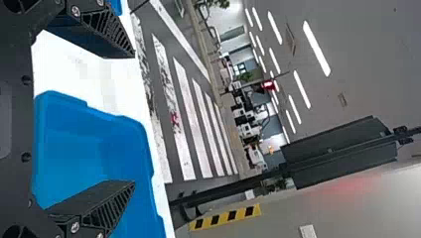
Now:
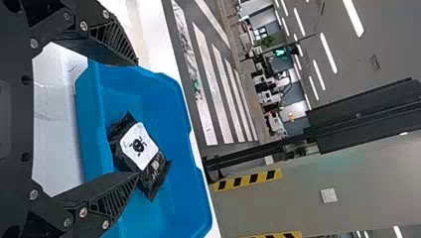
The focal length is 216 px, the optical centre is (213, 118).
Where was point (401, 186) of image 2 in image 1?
[376, 221]
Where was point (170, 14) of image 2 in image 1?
[151, 50]
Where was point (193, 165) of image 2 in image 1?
[153, 212]
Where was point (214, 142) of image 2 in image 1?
[192, 176]
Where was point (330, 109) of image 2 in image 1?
[303, 144]
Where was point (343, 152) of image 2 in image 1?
[319, 186]
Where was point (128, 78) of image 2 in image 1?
[85, 122]
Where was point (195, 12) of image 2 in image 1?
[176, 49]
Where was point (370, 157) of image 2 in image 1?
[345, 191]
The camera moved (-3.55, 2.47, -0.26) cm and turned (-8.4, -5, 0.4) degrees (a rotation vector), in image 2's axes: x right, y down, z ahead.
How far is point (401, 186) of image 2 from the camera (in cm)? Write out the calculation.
Same point in image 1: (376, 221)
Lens distortion: small
With the camera's turn undone = (376, 221) rotated by (8.4, 5, -0.4) degrees = (397, 189)
Parallax in x = 397 − 401 = -4 px, too small to triangulate
Depth ≈ 190.3 cm
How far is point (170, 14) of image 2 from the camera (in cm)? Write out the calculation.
Same point in image 1: (151, 50)
Lens distortion: small
With the camera's turn undone = (151, 50) rotated by (8.4, 5, -0.4) degrees = (167, 16)
Parallax in x = 167 − 170 = -3 px, too small to triangulate
Depth ≈ 288.6 cm
